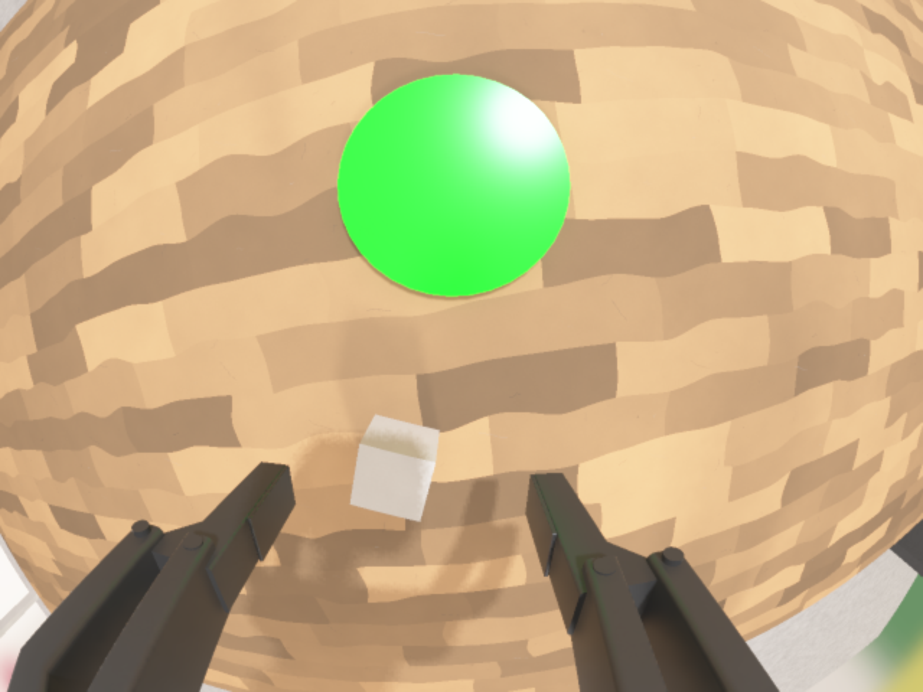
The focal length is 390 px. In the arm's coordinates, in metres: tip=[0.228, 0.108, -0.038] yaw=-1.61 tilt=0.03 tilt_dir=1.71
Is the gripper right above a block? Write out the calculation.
Block: at (394, 467)
Where the gripper would land: (425, 411)
Offset right in the picture ~ -0.010 m
Offset up in the picture ~ -0.012 m
Picture right, in the arm's axes = (cos(yaw), sin(yaw)) = (cos(-1.61), sin(-1.61)) = (-0.039, -0.999)
Picture up, in the arm's axes = (-sin(yaw), cos(yaw)) = (0.999, -0.039)
Move = offset right * picture right + offset up * picture up = -0.010 * (-0.039, -0.999) + (-0.012) * (0.999, -0.039) = (-0.012, 0.010) m
Target = tip + move = (0.228, 0.108) + (-0.012, 0.010) = (0.216, 0.118) m
Distance to move = sqrt((-0.012)**2 + 0.010**2) = 0.016 m
Lined up (within 0.02 m)? 0.016 < 0.02, so yes
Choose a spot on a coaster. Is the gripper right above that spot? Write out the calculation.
Coaster: at (453, 185)
Where the gripper would land: (425, 411)
Offset right in the picture ~ 0.008 m
Offset up in the picture ~ 0.090 m
Picture right, in the arm's axes = (cos(yaw), sin(yaw)) = (cos(-1.61), sin(-1.61)) = (-0.039, -0.999)
Picture up, in the arm's axes = (-sin(yaw), cos(yaw)) = (0.999, -0.039)
Move = offset right * picture right + offset up * picture up = 0.008 * (-0.039, -0.999) + 0.090 * (0.999, -0.039) = (0.090, -0.012) m
Target = tip + move = (0.228, 0.108) + (0.090, -0.012) = (0.318, 0.096) m
Distance to move = sqrt(0.090**2 + (-0.012)**2) = 0.091 m
Lined up (within 0.02 m)? 0.091 >= 0.02, so no
